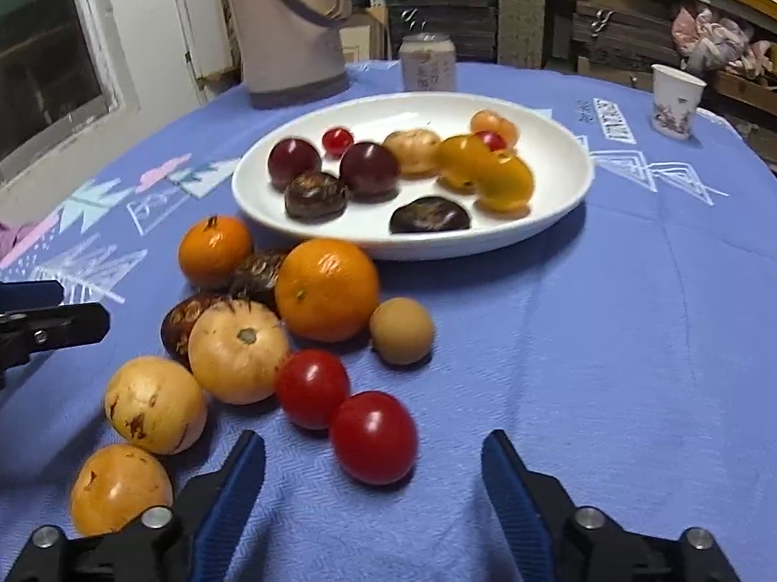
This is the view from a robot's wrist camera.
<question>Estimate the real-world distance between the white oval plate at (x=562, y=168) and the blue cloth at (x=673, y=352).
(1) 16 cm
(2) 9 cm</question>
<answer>1</answer>
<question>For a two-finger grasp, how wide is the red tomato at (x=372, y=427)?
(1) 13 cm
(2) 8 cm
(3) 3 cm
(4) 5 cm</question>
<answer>3</answer>
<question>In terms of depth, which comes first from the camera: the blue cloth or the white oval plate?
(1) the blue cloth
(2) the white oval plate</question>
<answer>1</answer>
